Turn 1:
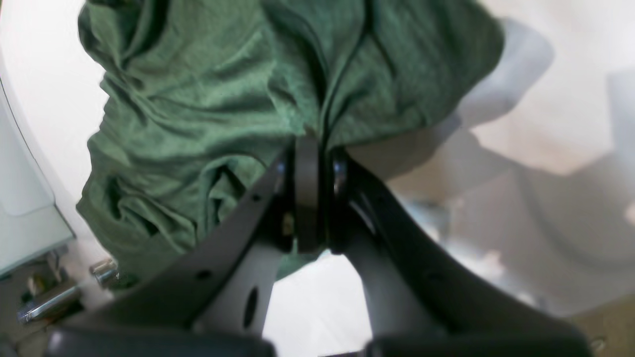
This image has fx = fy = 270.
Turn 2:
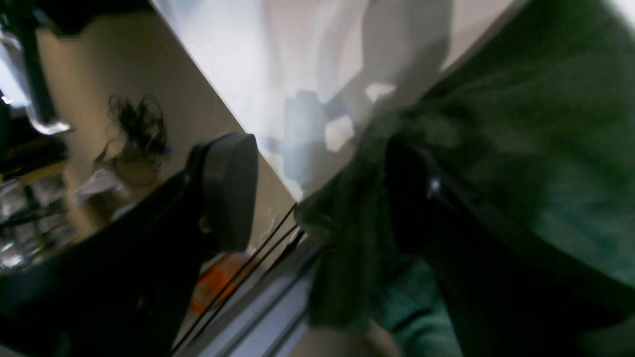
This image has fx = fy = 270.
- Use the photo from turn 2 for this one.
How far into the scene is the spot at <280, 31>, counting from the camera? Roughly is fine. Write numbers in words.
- sixteen centimetres
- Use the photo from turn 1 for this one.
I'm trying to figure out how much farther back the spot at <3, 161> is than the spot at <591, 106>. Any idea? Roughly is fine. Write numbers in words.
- fifty-one centimetres
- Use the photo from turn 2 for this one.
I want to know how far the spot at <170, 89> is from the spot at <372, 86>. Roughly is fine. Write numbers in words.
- one hundred fifty-two centimetres
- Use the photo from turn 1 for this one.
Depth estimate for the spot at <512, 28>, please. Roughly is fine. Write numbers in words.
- twelve centimetres
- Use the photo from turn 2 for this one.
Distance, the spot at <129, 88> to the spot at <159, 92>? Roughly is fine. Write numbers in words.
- thirty-two centimetres
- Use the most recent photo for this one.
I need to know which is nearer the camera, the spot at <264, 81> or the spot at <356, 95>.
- the spot at <356, 95>
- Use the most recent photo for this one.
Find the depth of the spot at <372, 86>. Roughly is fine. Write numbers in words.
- fifteen centimetres
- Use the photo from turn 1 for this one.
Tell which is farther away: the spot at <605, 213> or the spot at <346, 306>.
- the spot at <346, 306>
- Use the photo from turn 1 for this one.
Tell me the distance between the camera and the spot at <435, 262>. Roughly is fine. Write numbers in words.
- six centimetres
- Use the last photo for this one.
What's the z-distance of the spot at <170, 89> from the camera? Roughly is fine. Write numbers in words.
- one hundred thirty-nine centimetres
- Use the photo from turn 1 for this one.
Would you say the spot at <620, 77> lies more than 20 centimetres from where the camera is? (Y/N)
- N
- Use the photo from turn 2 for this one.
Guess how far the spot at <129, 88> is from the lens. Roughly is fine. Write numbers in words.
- one hundred sixty centimetres
